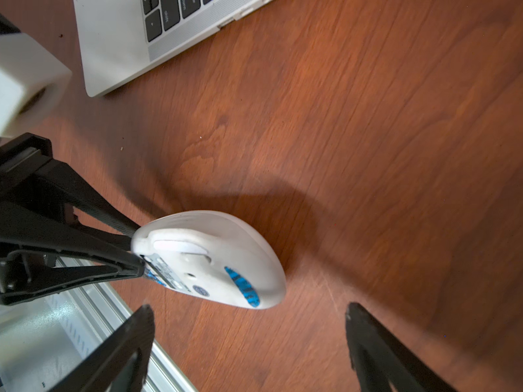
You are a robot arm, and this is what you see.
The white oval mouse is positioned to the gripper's left.
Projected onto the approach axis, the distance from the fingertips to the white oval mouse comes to three centimetres.
